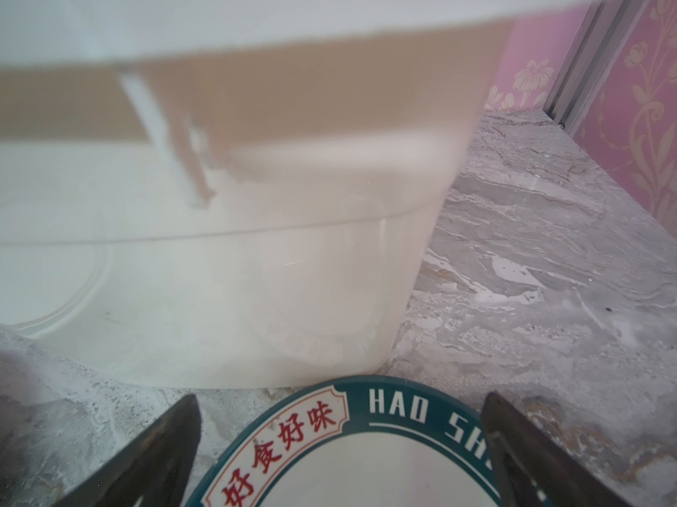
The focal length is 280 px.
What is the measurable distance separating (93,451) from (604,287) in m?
0.34

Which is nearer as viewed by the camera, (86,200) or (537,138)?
(86,200)

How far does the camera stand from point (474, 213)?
0.26 m

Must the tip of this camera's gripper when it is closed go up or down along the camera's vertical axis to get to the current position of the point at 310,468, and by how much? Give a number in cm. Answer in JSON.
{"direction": "down", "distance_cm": 5.1}

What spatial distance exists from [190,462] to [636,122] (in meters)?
0.48

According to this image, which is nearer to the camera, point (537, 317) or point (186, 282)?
point (186, 282)

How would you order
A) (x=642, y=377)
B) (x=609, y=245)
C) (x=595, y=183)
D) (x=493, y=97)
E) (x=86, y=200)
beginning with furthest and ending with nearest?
(x=493, y=97), (x=595, y=183), (x=609, y=245), (x=642, y=377), (x=86, y=200)

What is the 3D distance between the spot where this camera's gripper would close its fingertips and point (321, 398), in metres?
0.06

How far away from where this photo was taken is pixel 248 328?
118mm

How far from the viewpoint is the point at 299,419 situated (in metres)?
0.15

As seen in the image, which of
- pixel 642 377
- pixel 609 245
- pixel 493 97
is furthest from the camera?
pixel 493 97

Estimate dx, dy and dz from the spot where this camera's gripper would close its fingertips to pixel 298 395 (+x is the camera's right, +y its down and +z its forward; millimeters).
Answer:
(-20, 22, 58)

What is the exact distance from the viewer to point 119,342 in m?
0.12

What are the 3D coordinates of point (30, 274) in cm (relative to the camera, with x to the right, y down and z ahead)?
(-8.9, 0.6, 8.3)

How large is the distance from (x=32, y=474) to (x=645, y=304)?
378 mm

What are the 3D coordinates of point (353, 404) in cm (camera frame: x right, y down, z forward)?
(0.8, 7.5, 15.3)

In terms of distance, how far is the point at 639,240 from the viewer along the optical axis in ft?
0.75

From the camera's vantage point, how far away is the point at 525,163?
302 mm

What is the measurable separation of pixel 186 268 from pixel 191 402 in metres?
0.04

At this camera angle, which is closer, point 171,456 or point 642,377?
point 171,456

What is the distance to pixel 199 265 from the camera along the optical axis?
0.08 metres

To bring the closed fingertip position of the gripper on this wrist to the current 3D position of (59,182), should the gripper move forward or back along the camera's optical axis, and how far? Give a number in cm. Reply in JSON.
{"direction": "back", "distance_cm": 4.0}

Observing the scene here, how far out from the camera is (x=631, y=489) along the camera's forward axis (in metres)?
0.14

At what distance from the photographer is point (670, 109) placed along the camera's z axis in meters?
0.28

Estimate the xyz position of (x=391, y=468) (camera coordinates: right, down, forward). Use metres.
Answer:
(0.026, 0.097, 0.140)

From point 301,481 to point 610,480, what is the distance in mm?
148

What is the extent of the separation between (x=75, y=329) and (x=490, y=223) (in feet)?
0.91
